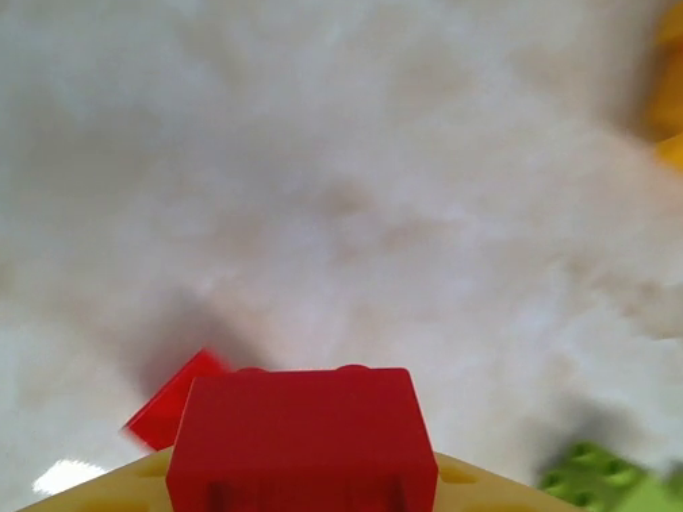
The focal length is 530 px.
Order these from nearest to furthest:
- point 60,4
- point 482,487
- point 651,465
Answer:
point 482,487
point 60,4
point 651,465

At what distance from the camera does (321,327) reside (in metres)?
0.18

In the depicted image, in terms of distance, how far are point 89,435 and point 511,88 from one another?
7.35 inches

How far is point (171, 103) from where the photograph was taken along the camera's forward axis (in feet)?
0.54

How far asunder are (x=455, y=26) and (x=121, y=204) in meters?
0.13

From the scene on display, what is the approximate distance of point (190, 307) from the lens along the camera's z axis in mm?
167

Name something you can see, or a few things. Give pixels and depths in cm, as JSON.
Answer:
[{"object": "red lego", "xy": [302, 474], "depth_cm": 6.3}]

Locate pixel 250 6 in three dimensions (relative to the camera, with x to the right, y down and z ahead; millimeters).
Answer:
(-29, -79, 171)

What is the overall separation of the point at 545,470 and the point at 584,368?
0.141 feet

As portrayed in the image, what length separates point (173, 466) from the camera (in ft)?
0.20

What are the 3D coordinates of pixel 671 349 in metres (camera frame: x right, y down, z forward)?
(0.135, 0.038, 0.224)

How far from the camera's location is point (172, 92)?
0.16 metres

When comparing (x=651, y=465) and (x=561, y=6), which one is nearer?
(x=561, y=6)

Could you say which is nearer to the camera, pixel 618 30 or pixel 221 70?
pixel 221 70

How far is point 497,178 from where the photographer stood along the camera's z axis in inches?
7.80

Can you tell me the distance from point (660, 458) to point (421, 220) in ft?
0.48

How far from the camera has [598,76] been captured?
20.9 cm

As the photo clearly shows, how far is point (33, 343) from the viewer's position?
154 millimetres
